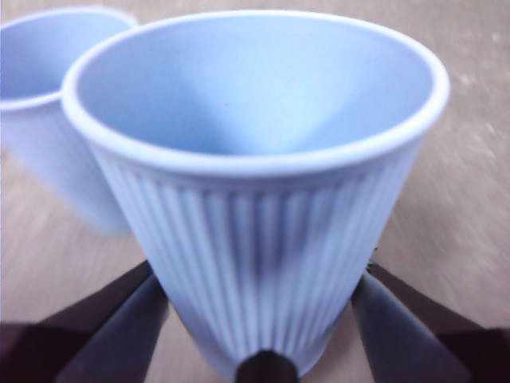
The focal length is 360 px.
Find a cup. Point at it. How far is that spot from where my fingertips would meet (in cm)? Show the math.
Where the fingertips would meet: at (260, 259), depth: about 13.4 cm
Cup: at (253, 136), depth: about 11.9 cm
Forward = object depth - fingertip depth = 11.9 - 13.4 = -1.5 cm
Right of the fingertips: about -0.2 cm
Down from the fingertips: about -4.4 cm
Straight-line distance = sqrt(forward^2 + right^2 + down^2) = sqrt((-1.5)^2 + (-0.2)^2 + (-4.4)^2) = 4.7 cm
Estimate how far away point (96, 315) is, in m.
0.083
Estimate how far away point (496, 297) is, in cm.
18.3
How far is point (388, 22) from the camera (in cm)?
36.2
